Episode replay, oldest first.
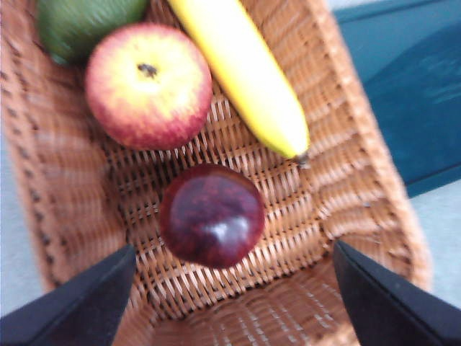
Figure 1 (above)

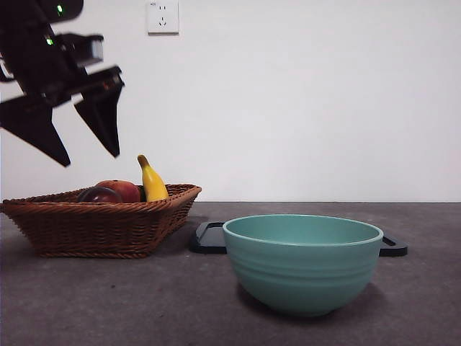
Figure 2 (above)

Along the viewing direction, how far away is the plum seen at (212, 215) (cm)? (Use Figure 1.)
~16.7 cm
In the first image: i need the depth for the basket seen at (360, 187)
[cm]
~20.3 cm
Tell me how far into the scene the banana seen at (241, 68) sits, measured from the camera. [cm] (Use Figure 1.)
~20.2 cm
